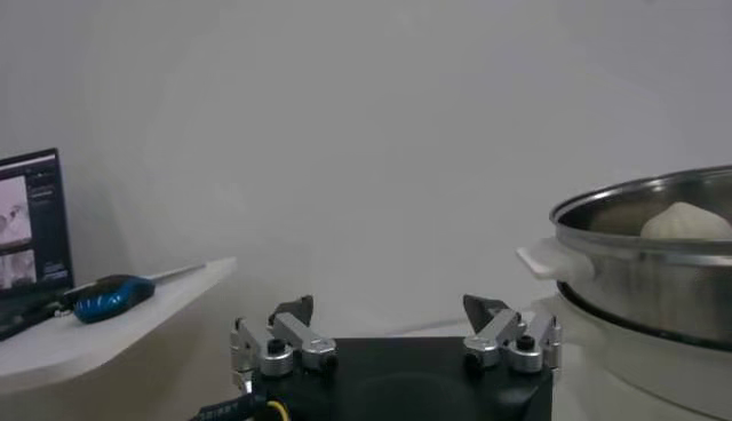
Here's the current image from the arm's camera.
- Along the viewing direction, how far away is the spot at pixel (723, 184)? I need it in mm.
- Maybe 423 millimetres.
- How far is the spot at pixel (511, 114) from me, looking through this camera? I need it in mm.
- The spot at pixel (511, 114) sits about 630 millimetres away.
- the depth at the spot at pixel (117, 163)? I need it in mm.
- It's roughly 716 millimetres from the lens.
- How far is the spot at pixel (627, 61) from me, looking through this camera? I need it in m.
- Its depth is about 0.599 metres.
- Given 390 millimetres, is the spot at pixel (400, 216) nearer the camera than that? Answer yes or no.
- No
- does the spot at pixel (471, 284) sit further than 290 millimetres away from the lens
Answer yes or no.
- Yes
